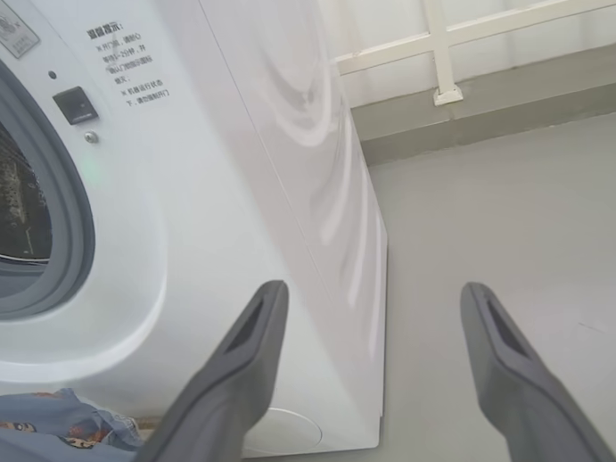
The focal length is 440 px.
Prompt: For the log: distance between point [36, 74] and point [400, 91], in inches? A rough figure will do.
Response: 42 in

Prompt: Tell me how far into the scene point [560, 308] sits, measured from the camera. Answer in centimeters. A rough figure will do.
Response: 59 cm

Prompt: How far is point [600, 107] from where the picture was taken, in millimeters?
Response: 956 mm

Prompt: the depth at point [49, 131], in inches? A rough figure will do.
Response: 13 in

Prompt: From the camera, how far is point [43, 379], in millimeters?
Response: 492 mm

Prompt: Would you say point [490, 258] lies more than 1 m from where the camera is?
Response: Nope

